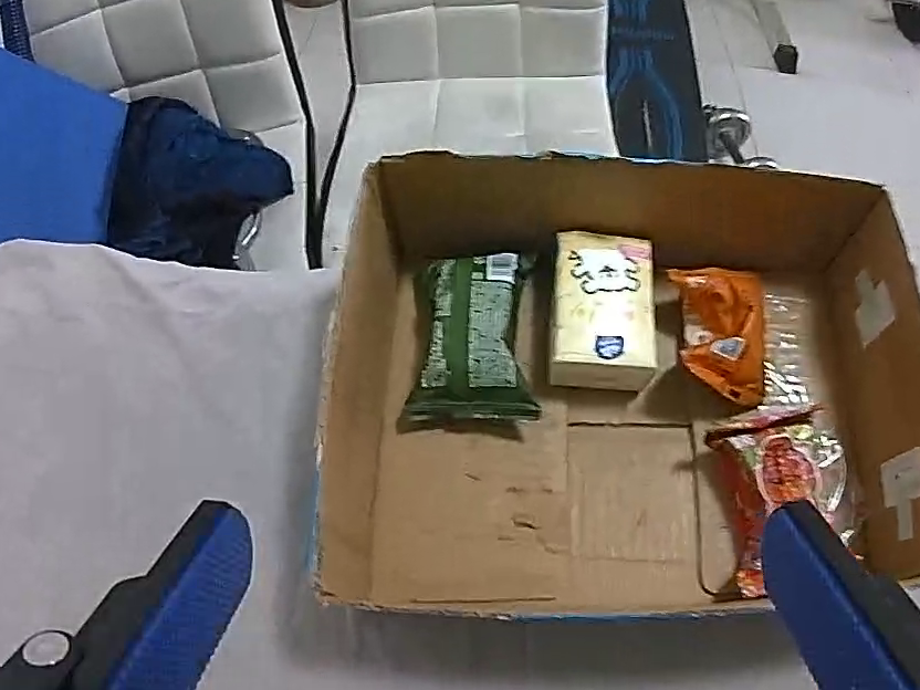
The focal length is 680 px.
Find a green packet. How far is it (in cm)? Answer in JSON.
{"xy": [470, 378], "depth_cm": 40.8}
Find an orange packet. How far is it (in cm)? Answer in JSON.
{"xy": [721, 303], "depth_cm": 43.0}
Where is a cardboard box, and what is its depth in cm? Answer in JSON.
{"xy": [593, 508], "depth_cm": 40.8}
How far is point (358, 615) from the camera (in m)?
0.376
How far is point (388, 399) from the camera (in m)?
0.439
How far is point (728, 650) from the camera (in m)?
0.364
